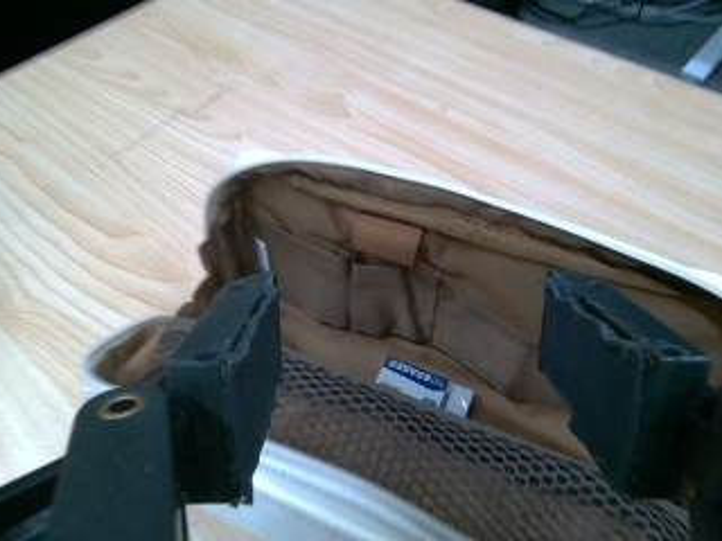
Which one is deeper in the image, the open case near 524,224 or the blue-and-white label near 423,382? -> the blue-and-white label
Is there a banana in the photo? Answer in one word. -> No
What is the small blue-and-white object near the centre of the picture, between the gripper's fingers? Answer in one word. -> Eraser
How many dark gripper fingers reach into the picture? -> Two fingers
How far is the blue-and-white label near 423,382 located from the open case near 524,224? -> 9.8 centimetres
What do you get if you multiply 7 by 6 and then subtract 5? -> Thirty-seven
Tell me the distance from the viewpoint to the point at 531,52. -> 38.3 centimetres
